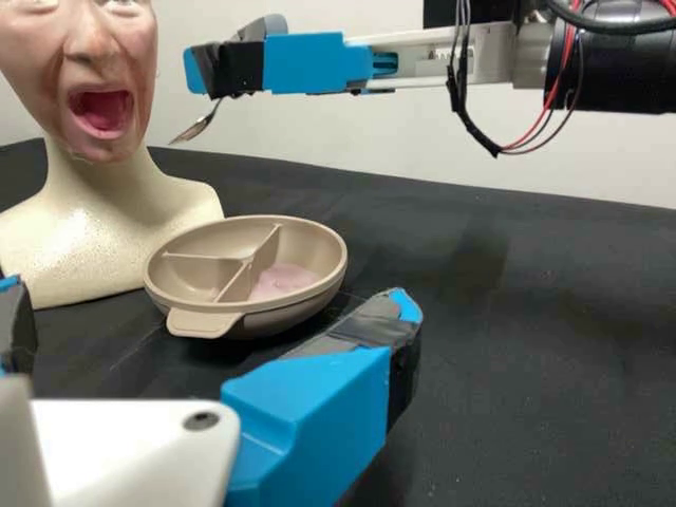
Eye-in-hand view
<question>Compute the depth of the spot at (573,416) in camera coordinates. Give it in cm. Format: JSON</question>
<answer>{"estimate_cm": 30.4}</answer>
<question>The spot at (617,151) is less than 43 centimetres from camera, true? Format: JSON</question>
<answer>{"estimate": false}</answer>
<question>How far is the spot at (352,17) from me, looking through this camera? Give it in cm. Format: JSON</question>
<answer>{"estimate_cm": 68.9}</answer>
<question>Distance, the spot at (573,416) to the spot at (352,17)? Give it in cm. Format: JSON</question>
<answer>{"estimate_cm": 61.3}</answer>
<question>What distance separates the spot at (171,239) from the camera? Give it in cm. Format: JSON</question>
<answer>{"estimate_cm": 41.9}</answer>
